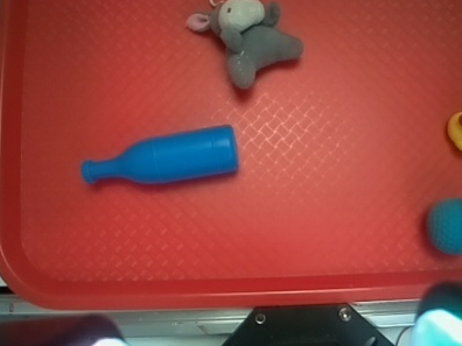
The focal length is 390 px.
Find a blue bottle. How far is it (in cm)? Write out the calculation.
Pixel: (183, 156)
Edge pixels: (82, 172), (235, 147)
Size in pixels = sqrt((235 - 82)^2 + (172 - 147)^2) = 155 px
True size: about 10.9 cm
Depth = focal length * true size / size in pixels = 390 * 10.9 / 155 = 27.4 cm
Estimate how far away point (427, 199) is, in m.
0.284
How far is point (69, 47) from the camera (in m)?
0.281
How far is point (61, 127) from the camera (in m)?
0.278
